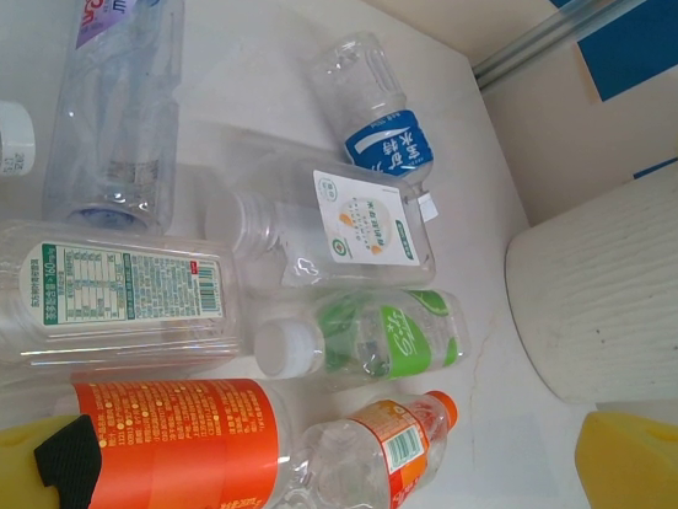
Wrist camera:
Query: In this image, is the printed white label at (71, 283) narrower than 1.5 cm?
Result: No
Query: The length of the printed white label at (71, 283) is what (cm)? Roughly is fine.
Result: About 8 cm
Query: Checking: how far is the printed white label at (71, 283) from my camera right now (cm)? Roughly is fine.
Result: About 17 cm
Query: Give the depth of the orange-label bottle at (188, 448) relative to the camera. (in cm) Roughly is fine.
Result: About 18 cm
Query: What is the direct line distance between the orange-label bottle at (188, 448) and the printed white label at (71, 283) (cm)? Roughly is fine.
Result: About 7 cm
